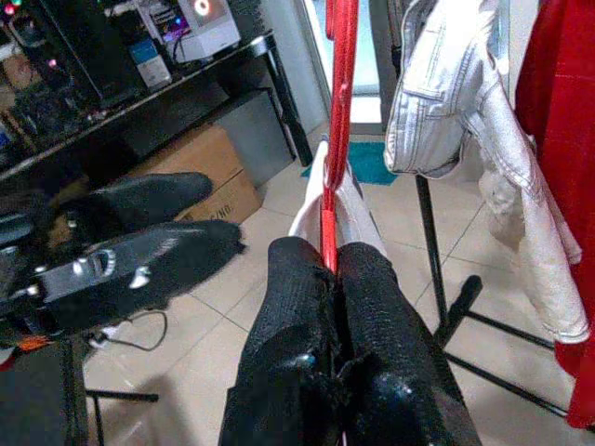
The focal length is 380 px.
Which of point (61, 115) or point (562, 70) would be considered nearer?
point (562, 70)

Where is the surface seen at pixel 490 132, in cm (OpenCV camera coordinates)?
(21.0, -9.5, 40.5)

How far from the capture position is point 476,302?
101.1cm

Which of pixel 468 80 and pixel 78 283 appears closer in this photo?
pixel 78 283

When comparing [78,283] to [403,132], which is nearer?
[78,283]

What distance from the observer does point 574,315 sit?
0.446 meters

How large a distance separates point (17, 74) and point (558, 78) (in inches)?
62.30

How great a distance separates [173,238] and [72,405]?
894mm

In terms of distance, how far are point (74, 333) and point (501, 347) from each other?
98.5cm

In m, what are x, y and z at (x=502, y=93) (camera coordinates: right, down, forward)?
(0.207, -0.127, 0.374)

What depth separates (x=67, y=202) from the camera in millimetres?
183

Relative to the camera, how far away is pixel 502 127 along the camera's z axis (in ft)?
1.265

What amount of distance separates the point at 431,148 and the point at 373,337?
0.496 metres

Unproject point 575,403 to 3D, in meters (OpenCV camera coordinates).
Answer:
(0.420, 0.278, 0.566)

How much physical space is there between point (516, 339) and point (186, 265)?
3.246 ft

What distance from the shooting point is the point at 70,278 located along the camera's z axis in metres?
0.123

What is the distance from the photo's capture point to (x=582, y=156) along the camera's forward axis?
429 millimetres

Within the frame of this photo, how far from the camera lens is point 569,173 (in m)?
0.460

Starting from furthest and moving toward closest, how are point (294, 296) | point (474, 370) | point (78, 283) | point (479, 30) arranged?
point (474, 370)
point (479, 30)
point (78, 283)
point (294, 296)

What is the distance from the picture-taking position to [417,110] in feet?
1.508

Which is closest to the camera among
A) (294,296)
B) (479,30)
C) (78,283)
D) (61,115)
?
(294,296)

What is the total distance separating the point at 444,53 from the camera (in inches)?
15.93

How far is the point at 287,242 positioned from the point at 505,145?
37.7cm
